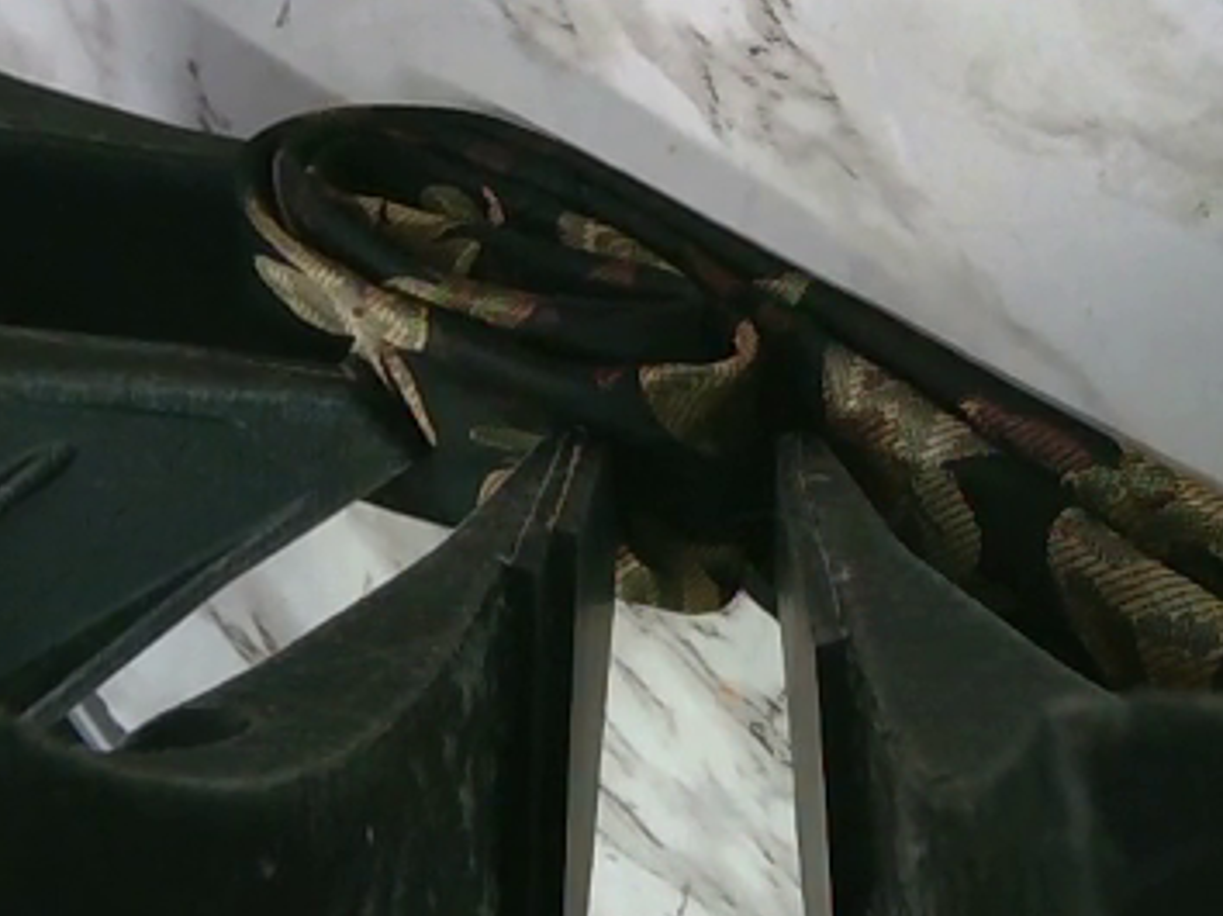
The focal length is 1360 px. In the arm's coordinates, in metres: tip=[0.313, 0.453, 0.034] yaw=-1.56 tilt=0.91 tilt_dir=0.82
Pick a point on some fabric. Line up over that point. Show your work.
Fabric: at (530, 295)
Going straight down, the gripper lands at: (690, 467)
Offset right in the picture ≈ -0.013 m
Offset up in the picture ≈ 0.020 m
Picture right, in the arm's axes = (cos(yaw), sin(yaw)) = (cos(-1.56), sin(-1.56)) = (0.011, -1.000)
Picture up, in the arm's axes = (-sin(yaw), cos(yaw)) = (1.000, 0.011)
Move = offset right × picture right + offset up × picture up = -0.013 × (0.011, -1.000) + 0.020 × (1.000, 0.011) = (0.020, 0.013) m
Goal = tip + move = (0.313, 0.453) + (0.020, 0.013) = (0.333, 0.466) m
Distance to move = √(0.020² + 0.013²) = 0.024 m
Lined up before the move (within 0.02 m)? 0.024 ≥ 0.02, so no
